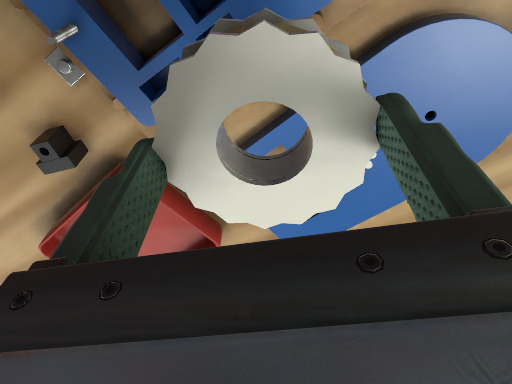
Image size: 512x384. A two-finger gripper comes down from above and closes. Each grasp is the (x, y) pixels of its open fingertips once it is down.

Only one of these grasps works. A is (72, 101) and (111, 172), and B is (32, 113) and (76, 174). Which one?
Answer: B

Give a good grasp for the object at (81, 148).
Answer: [[30, 121], [93, 167]]

